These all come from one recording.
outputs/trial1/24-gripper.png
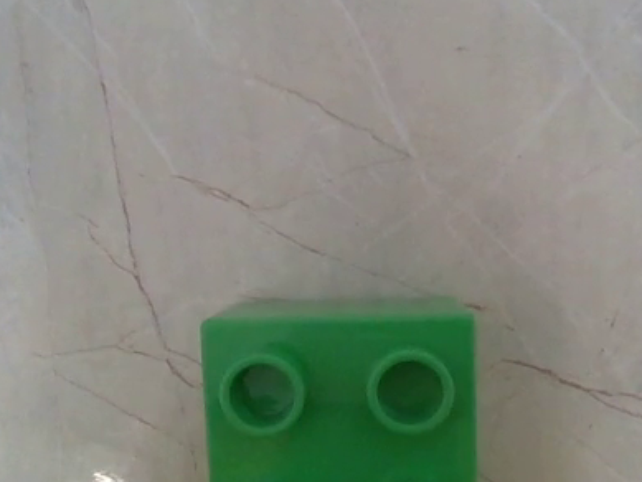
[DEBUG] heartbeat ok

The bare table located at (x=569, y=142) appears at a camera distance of 0.09 m.
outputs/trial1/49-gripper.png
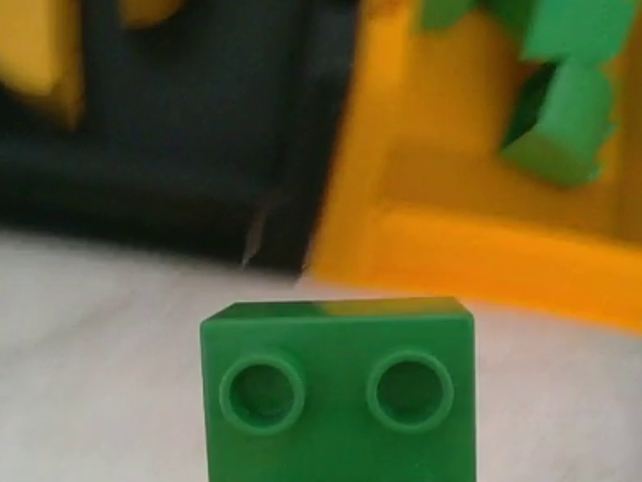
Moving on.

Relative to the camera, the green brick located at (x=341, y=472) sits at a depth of 0.07 m.
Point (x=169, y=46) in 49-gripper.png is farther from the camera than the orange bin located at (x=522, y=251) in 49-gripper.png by 0.04 m.
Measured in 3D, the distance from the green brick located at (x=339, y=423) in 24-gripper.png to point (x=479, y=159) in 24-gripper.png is 0.04 m.
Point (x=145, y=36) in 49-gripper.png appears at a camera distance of 0.21 m.
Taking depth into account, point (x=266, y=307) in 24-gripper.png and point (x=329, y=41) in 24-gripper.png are 0.04 m apart.
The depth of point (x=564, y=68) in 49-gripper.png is 0.20 m.
